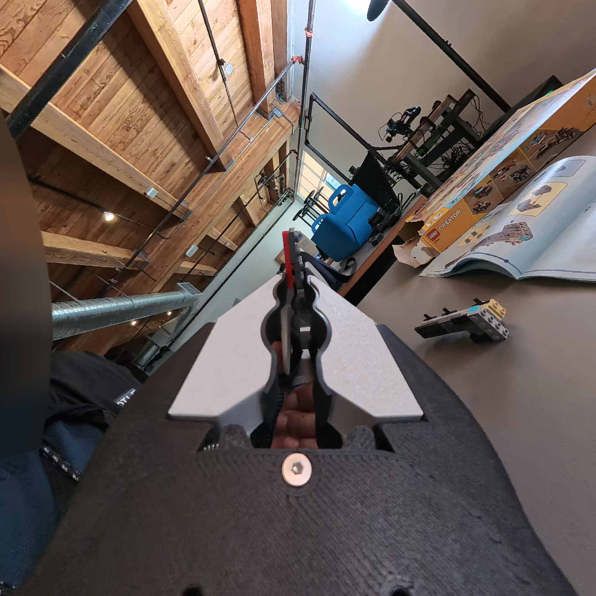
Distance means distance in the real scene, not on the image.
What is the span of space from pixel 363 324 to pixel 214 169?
5.267 meters

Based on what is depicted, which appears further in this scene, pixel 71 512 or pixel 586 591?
pixel 586 591

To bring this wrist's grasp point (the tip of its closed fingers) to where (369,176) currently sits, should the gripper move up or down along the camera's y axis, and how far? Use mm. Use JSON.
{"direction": "up", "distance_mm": 683}

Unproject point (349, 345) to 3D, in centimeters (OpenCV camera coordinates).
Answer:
(1.8, 1.6, 8.6)

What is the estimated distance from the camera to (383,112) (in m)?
3.356

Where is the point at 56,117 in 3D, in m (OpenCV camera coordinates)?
(-1.924, -1.441, 1.993)

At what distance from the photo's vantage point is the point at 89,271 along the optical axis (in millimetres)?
3818

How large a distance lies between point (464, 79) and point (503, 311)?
3419 mm

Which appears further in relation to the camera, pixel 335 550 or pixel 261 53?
pixel 261 53

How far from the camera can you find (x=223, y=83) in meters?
3.528

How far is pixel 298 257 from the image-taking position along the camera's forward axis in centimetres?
14.0

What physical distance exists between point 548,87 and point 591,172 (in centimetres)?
242.7

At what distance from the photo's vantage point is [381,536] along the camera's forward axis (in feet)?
0.139

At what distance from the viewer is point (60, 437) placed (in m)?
0.247

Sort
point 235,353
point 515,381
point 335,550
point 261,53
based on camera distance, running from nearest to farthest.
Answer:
point 335,550, point 235,353, point 515,381, point 261,53

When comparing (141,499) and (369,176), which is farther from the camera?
(369,176)

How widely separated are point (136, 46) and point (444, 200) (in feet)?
11.378

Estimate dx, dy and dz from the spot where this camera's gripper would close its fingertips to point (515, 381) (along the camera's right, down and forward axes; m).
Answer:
(0.151, 0.073, 0.019)

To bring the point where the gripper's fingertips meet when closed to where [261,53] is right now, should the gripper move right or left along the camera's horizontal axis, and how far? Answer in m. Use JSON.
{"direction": "left", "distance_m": 0.488}

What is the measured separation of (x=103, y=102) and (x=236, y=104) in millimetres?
2221

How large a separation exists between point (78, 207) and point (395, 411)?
13.696ft

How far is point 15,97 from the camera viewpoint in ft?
5.625

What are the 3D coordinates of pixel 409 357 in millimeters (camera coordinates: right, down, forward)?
(37, 20, 83)

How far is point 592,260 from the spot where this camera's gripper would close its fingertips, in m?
0.219

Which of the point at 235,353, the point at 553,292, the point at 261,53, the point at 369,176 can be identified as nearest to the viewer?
the point at 235,353

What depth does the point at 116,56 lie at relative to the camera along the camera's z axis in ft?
7.591

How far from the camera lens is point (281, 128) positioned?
15.638ft
